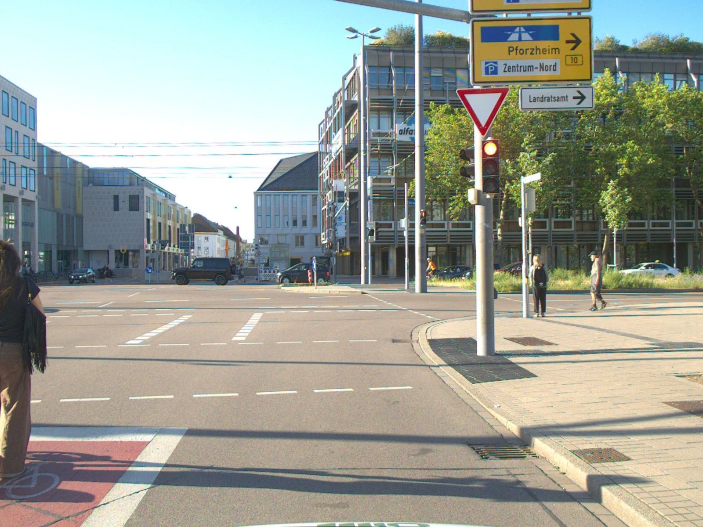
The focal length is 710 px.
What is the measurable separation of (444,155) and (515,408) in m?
52.1

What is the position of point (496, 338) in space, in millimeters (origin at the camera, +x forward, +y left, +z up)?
(13540, -2757, -1359)

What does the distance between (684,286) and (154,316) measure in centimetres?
2296

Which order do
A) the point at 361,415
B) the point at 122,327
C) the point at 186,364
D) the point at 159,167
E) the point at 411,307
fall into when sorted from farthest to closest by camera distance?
the point at 159,167, the point at 411,307, the point at 122,327, the point at 186,364, the point at 361,415

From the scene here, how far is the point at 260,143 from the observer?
33.8 metres

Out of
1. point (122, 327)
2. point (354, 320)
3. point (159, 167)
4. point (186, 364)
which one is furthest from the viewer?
point (159, 167)

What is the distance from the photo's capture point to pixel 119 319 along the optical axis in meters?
18.2

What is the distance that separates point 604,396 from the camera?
772cm

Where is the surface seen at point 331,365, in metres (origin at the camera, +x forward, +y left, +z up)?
(10.22, 0.29, -1.40)

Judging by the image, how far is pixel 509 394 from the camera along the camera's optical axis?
805cm

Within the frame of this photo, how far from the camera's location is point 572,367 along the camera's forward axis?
9.62 m

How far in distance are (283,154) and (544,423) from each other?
3180 cm

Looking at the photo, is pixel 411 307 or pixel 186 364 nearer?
pixel 186 364

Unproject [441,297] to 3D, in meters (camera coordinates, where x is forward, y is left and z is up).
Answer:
(26.57, -3.37, -1.19)

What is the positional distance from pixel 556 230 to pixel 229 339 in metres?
60.0

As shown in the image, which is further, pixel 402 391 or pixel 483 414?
pixel 402 391

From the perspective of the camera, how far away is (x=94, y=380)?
8721mm

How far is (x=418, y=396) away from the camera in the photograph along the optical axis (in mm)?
8106

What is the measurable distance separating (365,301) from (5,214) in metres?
63.5

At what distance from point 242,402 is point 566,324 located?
10383mm

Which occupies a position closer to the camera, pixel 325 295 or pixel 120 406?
pixel 120 406

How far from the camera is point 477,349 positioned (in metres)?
11.9

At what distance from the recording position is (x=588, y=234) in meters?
68.9
